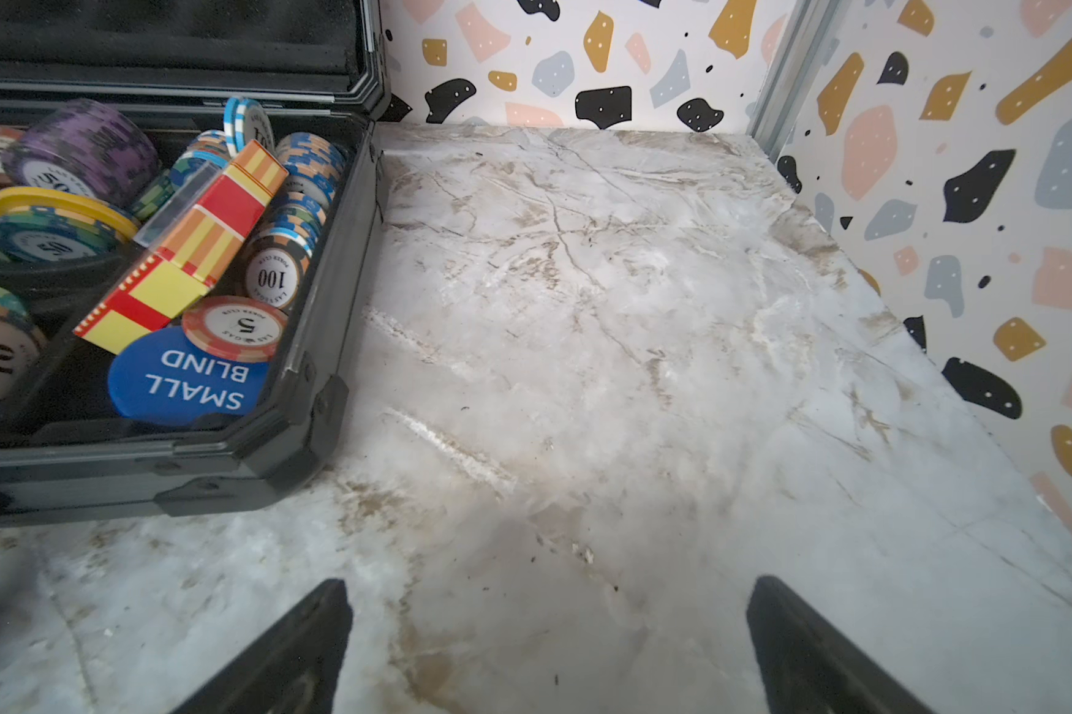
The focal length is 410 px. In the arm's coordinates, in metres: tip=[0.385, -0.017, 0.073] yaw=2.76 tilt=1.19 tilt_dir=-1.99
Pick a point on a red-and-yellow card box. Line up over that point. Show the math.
Red-and-yellow card box: pixel (177, 274)
Spot straight below the gripper: (540, 649)
Error right in the image ≈ -0.141 m
Error up in the image ≈ 0.100 m
Image right, in the arm's axes = (cos(yaw), sin(yaw)) = (cos(2.76), sin(2.76)) = (-0.928, 0.372)
Image up, in the arm's axes = (-sin(yaw), cos(yaw)) = (-0.372, -0.928)
Move = error right × image right + error up × image up = -0.141 × (-0.928, 0.372) + 0.100 × (-0.372, -0.928) = (0.094, -0.145) m
Goal = tip + move = (0.385, -0.017) + (0.094, -0.145) = (0.479, -0.162) m
Distance to move = √(0.094² + (-0.145)²) = 0.173 m
Lined up already (within 0.02 m)? 0.173 ≥ 0.02, so no
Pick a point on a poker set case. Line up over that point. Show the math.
Poker set case: pixel (157, 57)
Spot straight below the gripper: (540, 649)
Error right in the image ≈ -0.228 m
Error up in the image ≈ 0.251 m
Image right, in the arm's axes = (cos(yaw), sin(yaw)) = (cos(2.76), sin(2.76)) = (-0.928, 0.372)
Image up, in the arm's axes = (-sin(yaw), cos(yaw)) = (-0.372, -0.928)
Move = error right × image right + error up × image up = -0.228 × (-0.928, 0.372) + 0.251 × (-0.372, -0.928) = (0.118, -0.318) m
Goal = tip + move = (0.385, -0.017) + (0.118, -0.318) = (0.503, -0.335) m
Distance to move = √(0.118² + (-0.318)²) = 0.339 m
Lined up already (within 0.02 m)? 0.339 ≥ 0.02, so no
